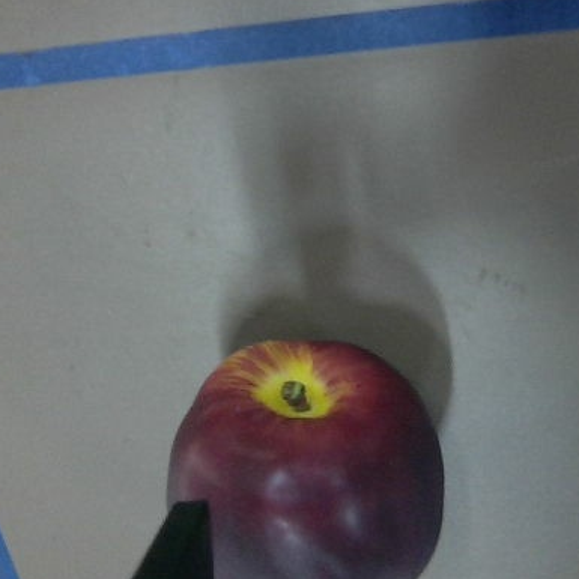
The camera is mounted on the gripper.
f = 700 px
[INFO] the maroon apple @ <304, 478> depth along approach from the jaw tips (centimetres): 1.4
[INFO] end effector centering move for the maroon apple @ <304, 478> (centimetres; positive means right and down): [-2.8, -0.2]
